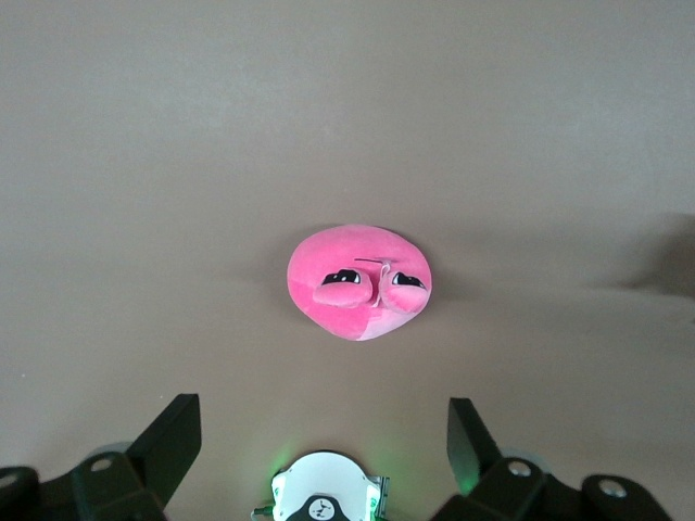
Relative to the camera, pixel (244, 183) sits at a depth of 58.8 centimetres.
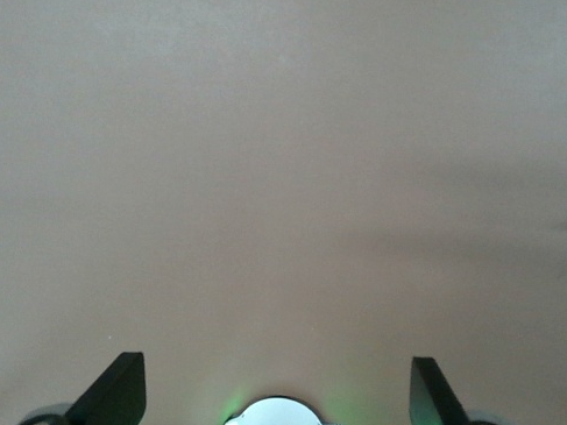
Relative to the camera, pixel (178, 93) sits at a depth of 60.2 centimetres.
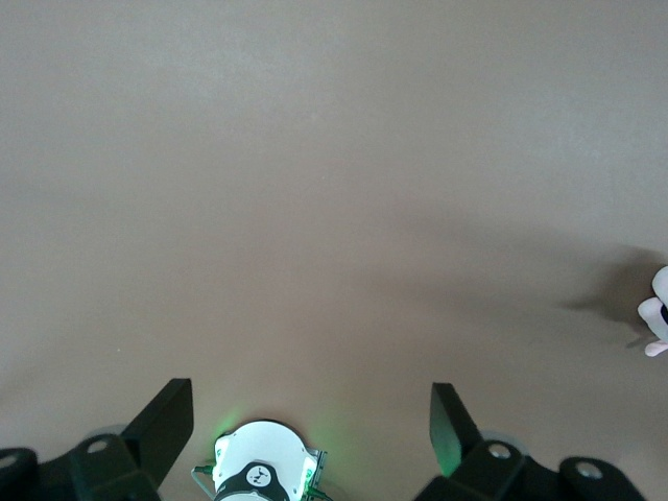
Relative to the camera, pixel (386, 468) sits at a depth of 71.6 centimetres.
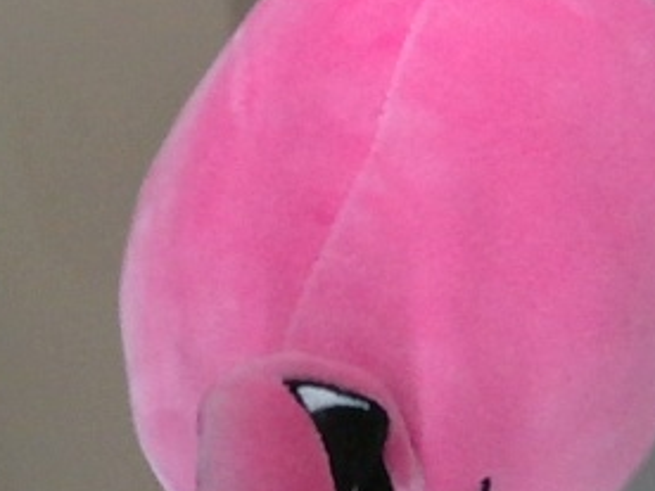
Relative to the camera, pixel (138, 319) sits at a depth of 21.3 centimetres.
